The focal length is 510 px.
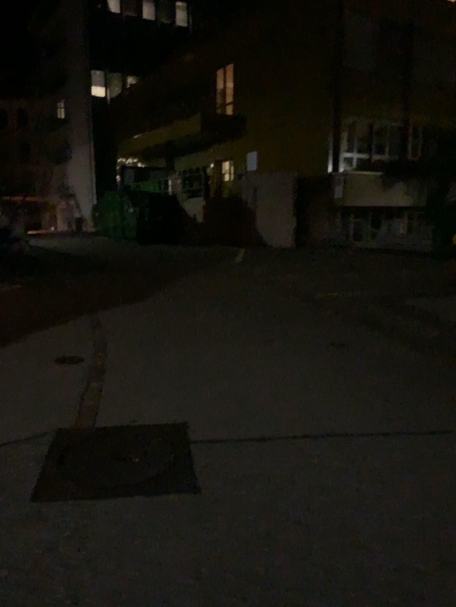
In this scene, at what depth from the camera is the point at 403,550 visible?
7.26 feet

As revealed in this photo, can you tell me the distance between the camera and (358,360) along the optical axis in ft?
15.6

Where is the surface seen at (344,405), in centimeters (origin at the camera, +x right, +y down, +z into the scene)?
(89, 82, 384)

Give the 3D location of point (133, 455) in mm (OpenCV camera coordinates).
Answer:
(-550, 929, 2977)

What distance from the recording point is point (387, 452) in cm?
311

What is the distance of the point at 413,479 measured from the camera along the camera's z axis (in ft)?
9.23

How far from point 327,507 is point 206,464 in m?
0.73

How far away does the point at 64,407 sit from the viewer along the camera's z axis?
144 inches

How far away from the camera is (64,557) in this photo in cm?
211

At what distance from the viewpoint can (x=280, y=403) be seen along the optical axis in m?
3.85

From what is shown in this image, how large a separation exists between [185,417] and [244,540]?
1.38 metres

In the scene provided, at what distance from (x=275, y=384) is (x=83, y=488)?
6.48ft

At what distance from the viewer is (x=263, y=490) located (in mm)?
2648

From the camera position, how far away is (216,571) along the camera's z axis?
2.04 m

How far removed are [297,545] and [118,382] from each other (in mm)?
2284

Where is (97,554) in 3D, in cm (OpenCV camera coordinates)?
(-54, 108, 213)
